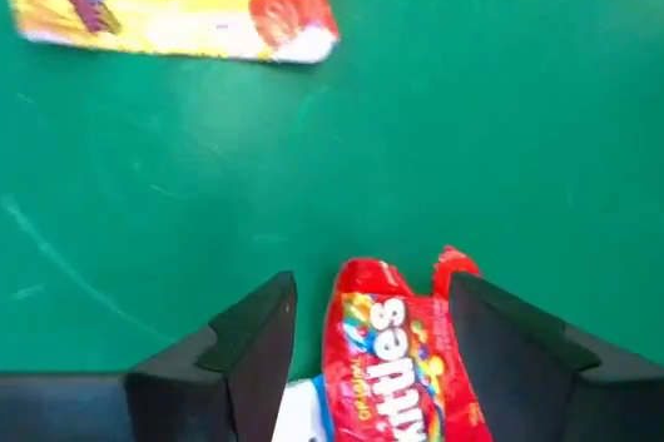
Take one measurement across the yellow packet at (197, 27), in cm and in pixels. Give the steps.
Physical size: about 8.6 cm
Opposite edges: (18, 27), (336, 27)
Size in pixels = 336 - 18 = 318 px
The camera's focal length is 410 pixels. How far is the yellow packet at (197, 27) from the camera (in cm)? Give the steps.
Depth = focal length * physical size / size in pixels = 410 * 8.6 / 318 = 11.1 cm
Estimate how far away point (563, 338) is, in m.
0.068
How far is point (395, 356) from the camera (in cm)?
12.5
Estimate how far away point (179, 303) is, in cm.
11.8
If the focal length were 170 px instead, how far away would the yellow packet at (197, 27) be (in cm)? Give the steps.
Depth = focal length * physical size / size in pixels = 170 * 8.6 / 318 = 4.6 cm
